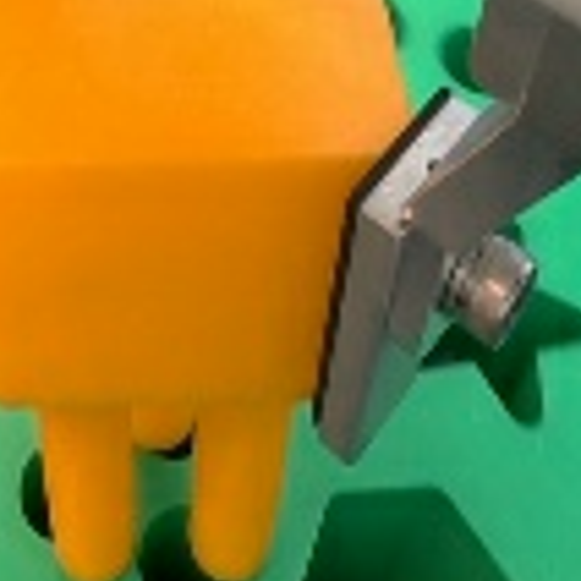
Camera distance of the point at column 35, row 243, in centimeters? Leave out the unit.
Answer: 11.7
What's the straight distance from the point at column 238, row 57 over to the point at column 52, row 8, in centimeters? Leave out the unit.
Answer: 2.9
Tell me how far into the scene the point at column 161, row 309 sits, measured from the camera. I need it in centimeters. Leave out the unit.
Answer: 12.7
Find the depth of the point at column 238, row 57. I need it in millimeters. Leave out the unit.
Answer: 122
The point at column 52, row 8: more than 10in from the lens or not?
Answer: No.
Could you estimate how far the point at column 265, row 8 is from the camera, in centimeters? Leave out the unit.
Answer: 12.9
